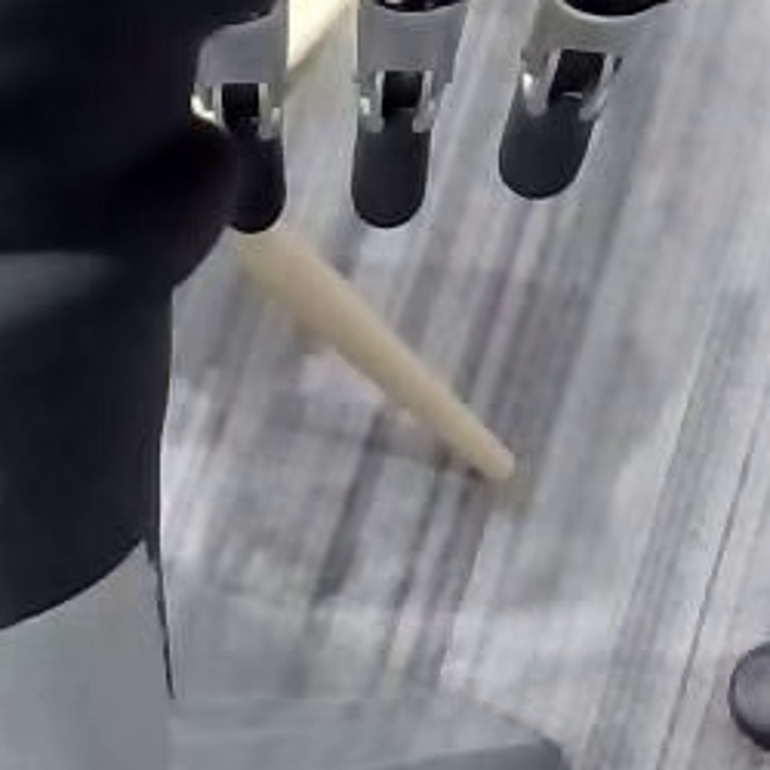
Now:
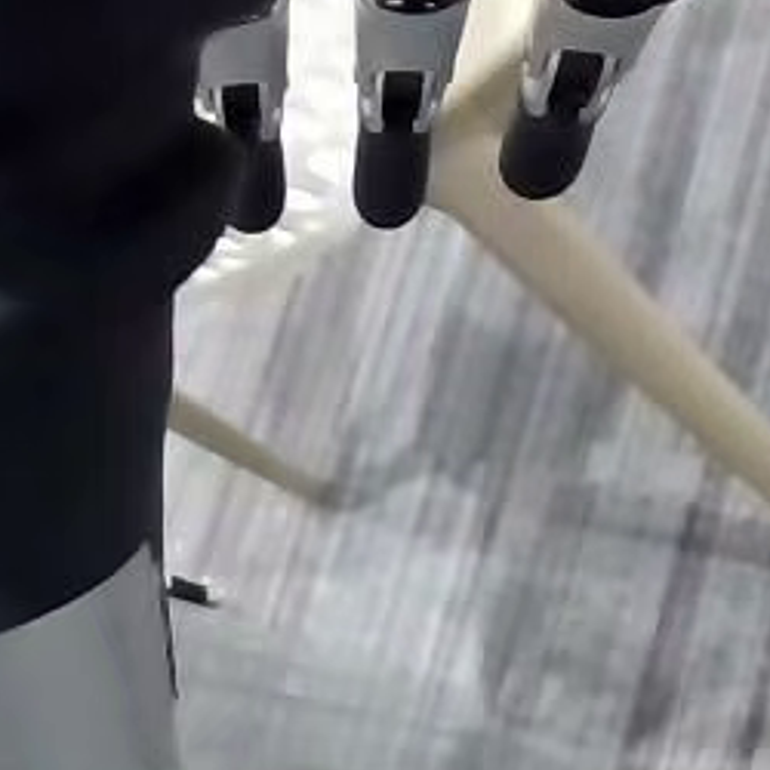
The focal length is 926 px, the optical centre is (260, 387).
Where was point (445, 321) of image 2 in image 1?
hidden
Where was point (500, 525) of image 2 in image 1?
[228, 424]
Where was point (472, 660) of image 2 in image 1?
[197, 539]
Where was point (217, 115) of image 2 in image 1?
on the gripper
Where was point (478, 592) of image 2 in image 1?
[205, 482]
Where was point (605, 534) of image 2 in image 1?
[310, 435]
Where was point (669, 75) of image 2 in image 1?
hidden
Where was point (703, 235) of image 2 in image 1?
hidden
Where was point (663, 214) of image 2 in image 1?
hidden
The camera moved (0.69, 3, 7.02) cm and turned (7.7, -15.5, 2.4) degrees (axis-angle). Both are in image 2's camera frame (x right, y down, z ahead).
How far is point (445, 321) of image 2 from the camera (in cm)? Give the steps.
Match in image 1: hidden, so can't triangulate
Depth ≈ 76.2 cm
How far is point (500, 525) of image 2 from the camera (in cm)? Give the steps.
Match in image 1: (228, 424)
Lens distortion: small
Corrected for the turn = (228, 424) rotated by (-7.7, 15.5, -2.4) degrees = (489, 550)
Shift in y = 550 − 525 = 25 px
Pixels from centre = 550 − 387 = 163 px
Depth = (focal length × move down − pixels from centre × move ahead) / shift = (926 × 3 − 163 × 7.02) / 25 = (2778 − 1144.26) / 25 = 1633.74 / 25 = 65.3 cm
